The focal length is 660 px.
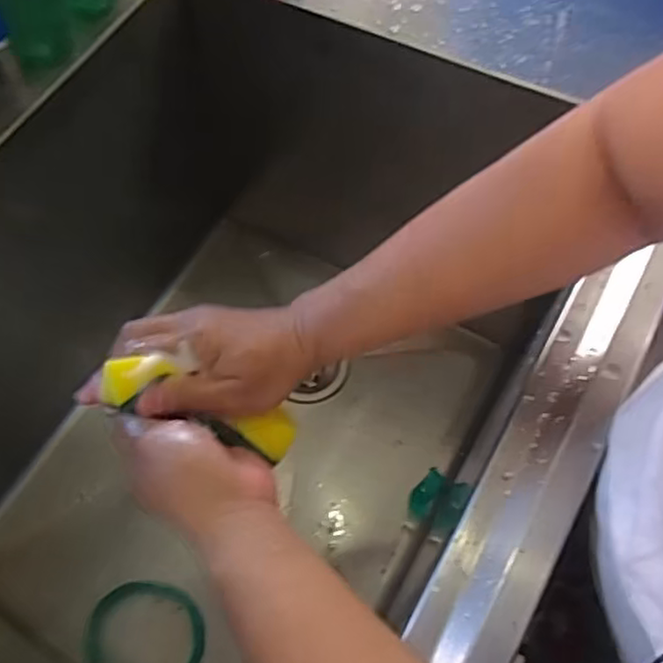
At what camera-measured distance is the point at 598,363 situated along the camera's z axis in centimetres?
43.3

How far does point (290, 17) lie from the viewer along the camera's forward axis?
635mm

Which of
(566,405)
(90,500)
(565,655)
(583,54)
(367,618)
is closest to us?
(367,618)

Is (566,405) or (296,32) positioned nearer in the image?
(566,405)

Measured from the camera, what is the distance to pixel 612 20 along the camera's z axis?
0.614 meters

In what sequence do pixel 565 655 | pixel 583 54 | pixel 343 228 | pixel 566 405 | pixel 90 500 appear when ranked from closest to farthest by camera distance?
pixel 566 405 → pixel 565 655 → pixel 583 54 → pixel 90 500 → pixel 343 228

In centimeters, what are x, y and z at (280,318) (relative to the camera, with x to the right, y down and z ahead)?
(-3.4, -0.7, 42.1)

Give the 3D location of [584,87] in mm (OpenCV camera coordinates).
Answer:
(202, -196, 570)

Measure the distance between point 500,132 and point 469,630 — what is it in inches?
17.05

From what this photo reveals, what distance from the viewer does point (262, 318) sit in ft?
1.375

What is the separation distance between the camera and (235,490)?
0.360 meters

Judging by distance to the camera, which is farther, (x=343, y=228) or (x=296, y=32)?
(x=343, y=228)

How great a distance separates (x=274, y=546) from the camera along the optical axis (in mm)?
342

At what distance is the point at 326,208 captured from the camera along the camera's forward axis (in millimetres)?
836

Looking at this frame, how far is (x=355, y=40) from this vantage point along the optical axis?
24.48 inches

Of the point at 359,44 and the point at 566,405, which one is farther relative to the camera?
the point at 359,44

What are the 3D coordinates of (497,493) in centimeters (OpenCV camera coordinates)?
(9.8, 9.9, 40.0)

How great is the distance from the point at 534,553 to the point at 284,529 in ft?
0.460

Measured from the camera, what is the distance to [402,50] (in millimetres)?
602

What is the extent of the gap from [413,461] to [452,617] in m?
0.486

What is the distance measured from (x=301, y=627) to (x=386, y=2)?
54.2cm

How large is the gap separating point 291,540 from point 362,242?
1.782ft

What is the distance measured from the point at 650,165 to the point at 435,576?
24.4 centimetres
